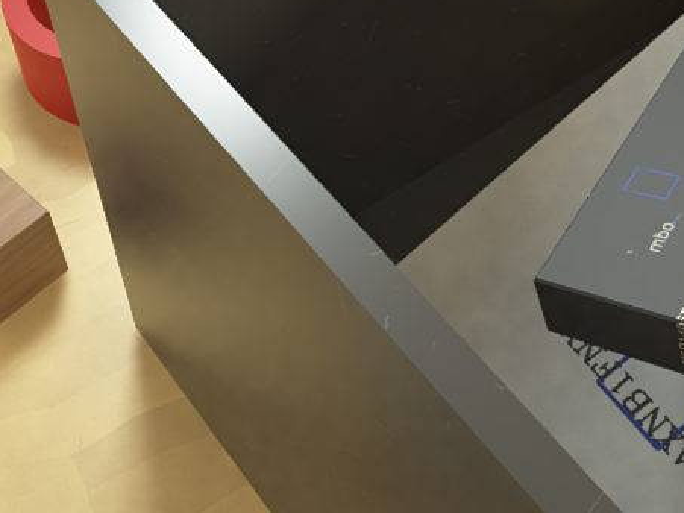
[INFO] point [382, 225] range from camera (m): 0.499
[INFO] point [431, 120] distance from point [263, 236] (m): 0.241
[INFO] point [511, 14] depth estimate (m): 0.462
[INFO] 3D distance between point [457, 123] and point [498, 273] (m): 0.123
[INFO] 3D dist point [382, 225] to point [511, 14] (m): 0.108
